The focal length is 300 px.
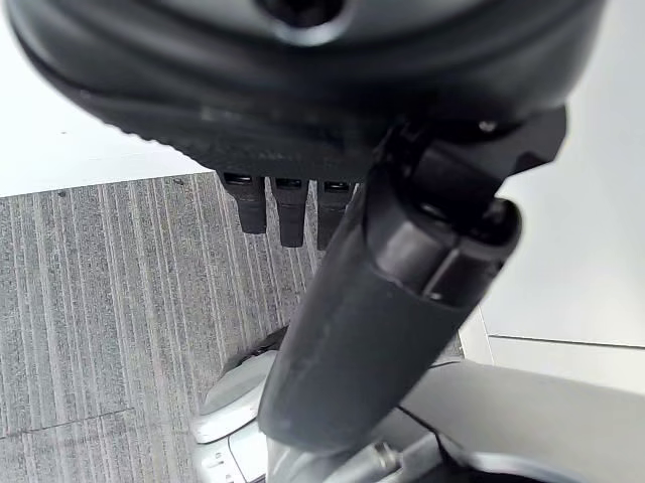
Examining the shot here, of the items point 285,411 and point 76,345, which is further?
point 76,345

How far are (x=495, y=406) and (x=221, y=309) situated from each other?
20.79 inches

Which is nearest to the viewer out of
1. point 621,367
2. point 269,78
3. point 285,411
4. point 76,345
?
point 269,78

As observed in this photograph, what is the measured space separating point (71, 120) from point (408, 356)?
57.7 centimetres

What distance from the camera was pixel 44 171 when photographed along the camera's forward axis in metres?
0.492

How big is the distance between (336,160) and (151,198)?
0.584m

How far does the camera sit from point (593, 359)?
0.399m

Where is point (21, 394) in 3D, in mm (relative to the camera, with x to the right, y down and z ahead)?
(-504, 228, 481)

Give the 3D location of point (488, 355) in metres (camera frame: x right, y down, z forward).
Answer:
(0.314, 0.213, 0.632)

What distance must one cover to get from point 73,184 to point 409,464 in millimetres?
677

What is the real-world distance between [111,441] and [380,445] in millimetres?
617

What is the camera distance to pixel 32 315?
498 millimetres

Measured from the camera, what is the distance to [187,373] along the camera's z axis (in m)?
0.519

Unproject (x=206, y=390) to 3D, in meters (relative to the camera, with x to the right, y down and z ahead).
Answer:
(-0.220, 0.234, 0.518)

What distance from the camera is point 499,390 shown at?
0.251 feet

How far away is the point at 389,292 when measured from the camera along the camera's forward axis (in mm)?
48

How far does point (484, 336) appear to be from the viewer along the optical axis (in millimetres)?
628

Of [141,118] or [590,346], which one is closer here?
[141,118]

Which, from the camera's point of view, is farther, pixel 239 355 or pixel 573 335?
pixel 239 355

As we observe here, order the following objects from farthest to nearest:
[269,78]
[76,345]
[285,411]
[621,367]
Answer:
[76,345] > [621,367] > [285,411] > [269,78]

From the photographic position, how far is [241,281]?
0.548 meters

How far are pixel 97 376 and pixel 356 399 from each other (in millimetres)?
616

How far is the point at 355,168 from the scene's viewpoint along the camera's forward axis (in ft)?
0.231
